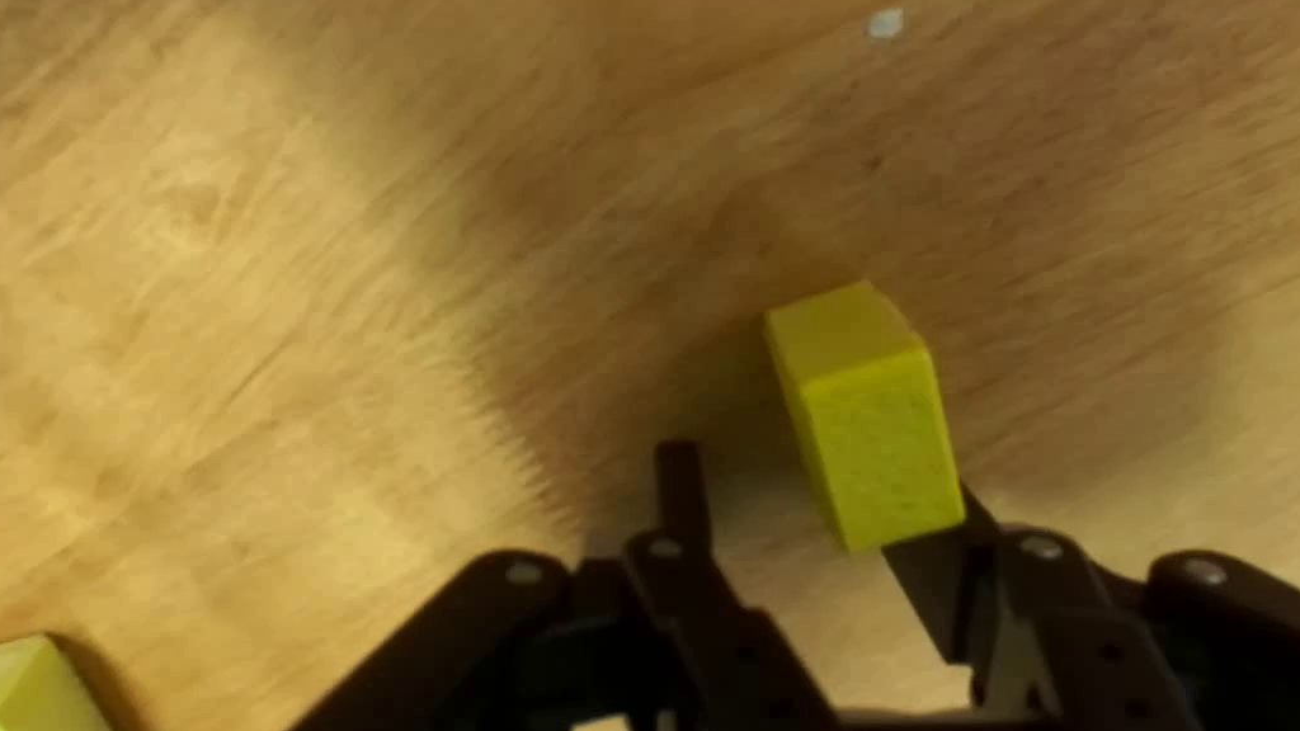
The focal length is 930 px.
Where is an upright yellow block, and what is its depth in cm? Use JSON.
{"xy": [885, 442], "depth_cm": 12.7}
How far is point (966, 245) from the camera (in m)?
0.151
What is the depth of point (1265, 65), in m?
0.140
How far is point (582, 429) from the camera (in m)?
0.165
